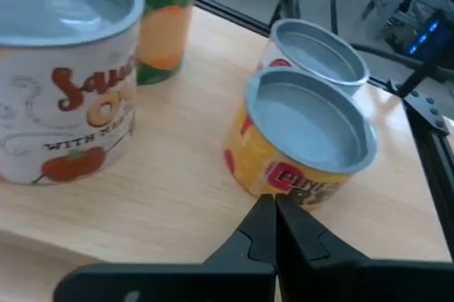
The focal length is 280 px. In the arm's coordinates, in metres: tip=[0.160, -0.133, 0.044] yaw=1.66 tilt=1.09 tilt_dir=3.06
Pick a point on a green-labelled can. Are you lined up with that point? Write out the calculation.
Green-labelled can: at (165, 23)
Going straight down, the gripper lands at: (254, 227)
Gap right in the image ≈ -0.056 m
Gap up in the image ≈ 0.073 m
Image right, in the arm's axes = (cos(yaw), sin(yaw)) = (cos(1.66), sin(1.66)) = (-0.089, 0.996)
Image up, in the arm's axes = (-sin(yaw), cos(yaw)) = (-0.996, -0.089)
Move = gap right · image right + gap up · image up = -0.056 · (-0.089, 0.996) + 0.073 · (-0.996, -0.089) = (-0.068, -0.062) m
Target = tip + move = (0.160, -0.133) + (-0.068, -0.062) = (0.092, -0.195) m
Length of the move = √((-0.068)² + (-0.062)²) = 0.092 m
Lined up (within 0.02 m)? 0.092 ≥ 0.02, so no
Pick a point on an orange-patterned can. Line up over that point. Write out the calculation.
Orange-patterned can: at (296, 109)
Going straight down, the gripper lands at: (254, 227)
Gap right in the image ≈ 0.013 m
Gap up in the image ≈ 0.052 m
Image right, in the arm's axes = (cos(yaw), sin(yaw)) = (cos(1.66), sin(1.66)) = (-0.089, 0.996)
Image up, in the arm's axes = (-sin(yaw), cos(yaw)) = (-0.996, -0.089)
Move = gap right · image right + gap up · image up = 0.013 · (-0.089, 0.996) + 0.052 · (-0.996, -0.089) = (-0.053, 0.008) m
Target = tip + move = (0.160, -0.133) + (-0.053, 0.008) = (0.107, -0.125) m
Length of the move = √((-0.053)² + 0.008²) = 0.054 m
Lined up before the move (within 0.02 m)? 0.054 ≥ 0.02, so no
